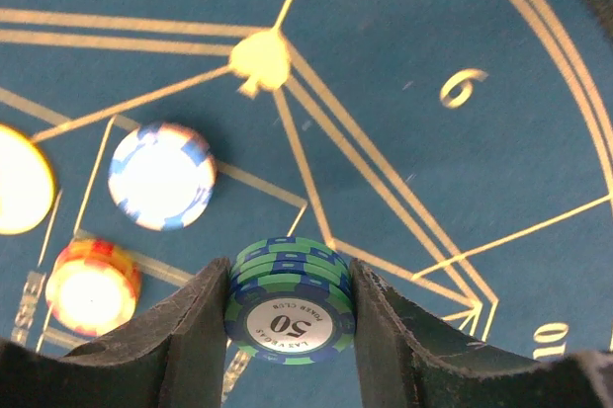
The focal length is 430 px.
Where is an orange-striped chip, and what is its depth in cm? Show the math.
Pixel: (93, 289)
Edge pixels: (51, 271), (136, 303)
Size in the image = sqrt((136 - 51)^2 + (303 - 271)^2) = 91 px
Physical size ≈ 3.9 cm
Distance = focal length * physical size / size in the image = 430 * 3.9 / 91 = 18.4 cm
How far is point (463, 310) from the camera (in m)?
0.214
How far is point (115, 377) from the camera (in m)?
0.051
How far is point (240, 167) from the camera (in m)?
0.181
